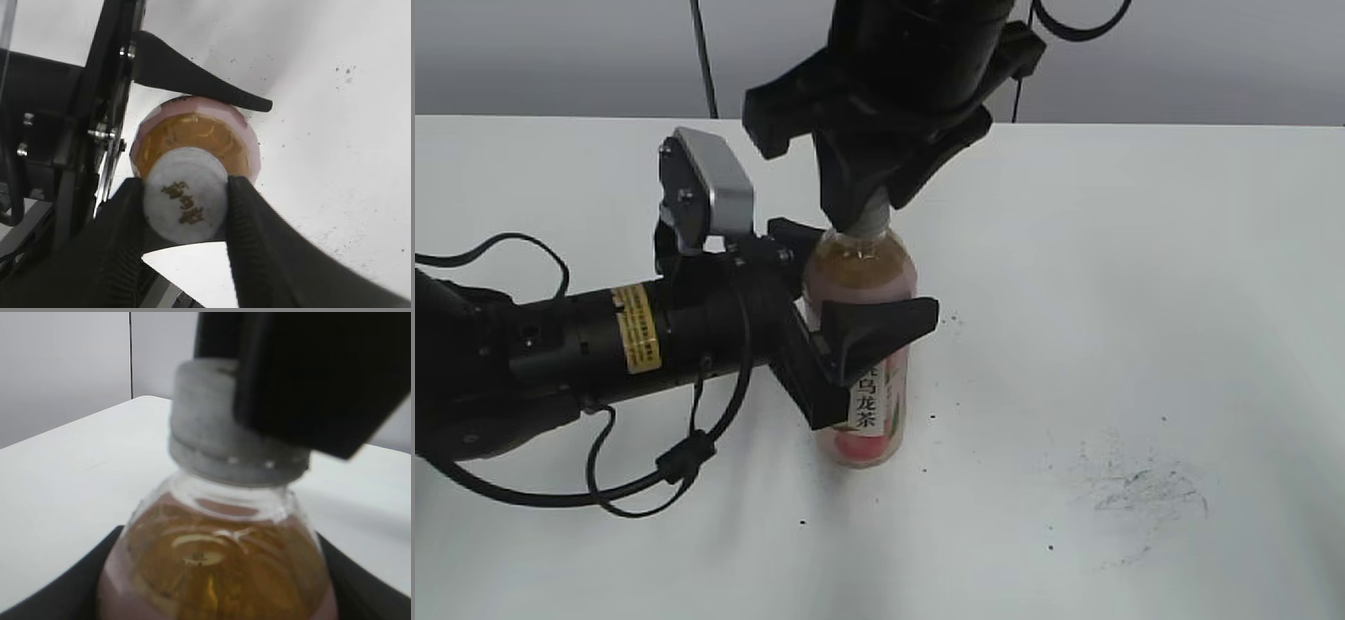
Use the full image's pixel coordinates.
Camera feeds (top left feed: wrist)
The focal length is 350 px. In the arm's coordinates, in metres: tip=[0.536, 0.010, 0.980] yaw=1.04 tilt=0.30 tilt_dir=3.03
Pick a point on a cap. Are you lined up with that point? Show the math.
Cap: pixel (185, 204)
Spot straight below the gripper: (187, 205)
Gap right in the image ≈ 0.001 m
Gap up in the image ≈ 0.005 m
Image right, in the arm's axes = (cos(yaw), sin(yaw)) = (cos(1.04), sin(1.04)) = (0.506, 0.862)
Image up, in the arm's axes = (-sin(yaw), cos(yaw)) = (-0.862, 0.506)
Move = gap right × image right + gap up × image up = 0.001 × (0.506, 0.862) + 0.005 × (-0.862, 0.506) = (-0.004, 0.003) m
Goal = tip + move = (0.536, 0.010) + (-0.004, 0.003) = (0.532, 0.013) m
Length of the move = √((-0.004)² + 0.003²) = 0.005 m
Lined up (within 0.02 m)? 0.005 < 0.02, so yes
